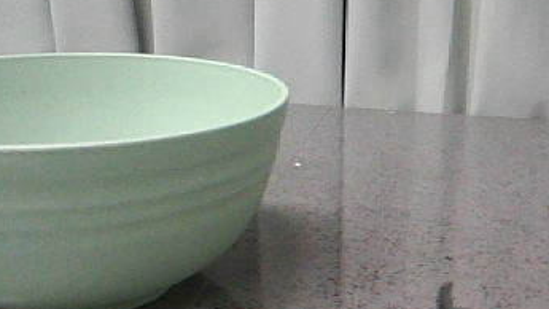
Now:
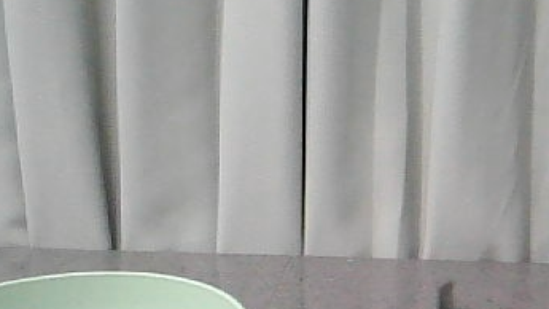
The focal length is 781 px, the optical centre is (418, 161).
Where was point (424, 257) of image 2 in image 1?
[470, 112]
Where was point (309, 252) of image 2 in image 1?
[349, 103]
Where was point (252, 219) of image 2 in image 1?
[289, 65]
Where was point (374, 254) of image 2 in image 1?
[417, 108]
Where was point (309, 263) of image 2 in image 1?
[349, 113]
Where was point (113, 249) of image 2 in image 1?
hidden
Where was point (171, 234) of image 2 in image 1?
hidden
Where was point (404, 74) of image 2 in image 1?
out of view
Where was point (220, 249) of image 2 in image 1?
hidden
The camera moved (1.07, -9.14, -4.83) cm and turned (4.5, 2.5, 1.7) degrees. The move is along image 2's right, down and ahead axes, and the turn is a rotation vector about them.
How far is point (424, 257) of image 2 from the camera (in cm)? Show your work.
Same point in image 1: (470, 112)
Lens distortion: small
Without the rotation = (470, 112) rotated by (-4.5, -2.5, -1.7) degrees = (435, 172)
Parallax in y = 172 - 257 = -85 px
Pixels from centre = 172 - 161 = 11 px
Depth = (focal length × move down - pixels from centre × move ahead) / parallax = (781 × (-9.14) - 11 × (-4.83)) / (-85) = (-7138.34 - (-53.13)) / (-85) = -7085.21 / (-85) = 83.4 cm
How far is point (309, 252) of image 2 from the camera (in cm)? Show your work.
Same point in image 1: (349, 103)
Lens distortion: small
Without the rotation = (349, 103) rotated by (-4.5, -2.5, -1.7) degrees = (314, 167)
Parallax in y = 167 - 252 = -85 px
Pixels from centre = 167 - 161 = 6 px
Depth = (focal length × move down - pixels from centre × move ahead) / parallax = (781 × (-9.14) - 6 × (-4.83)) / (-85) = (-7138.34 - (-28.98)) / (-85) = -7109.36 / (-85) = 83.6 cm
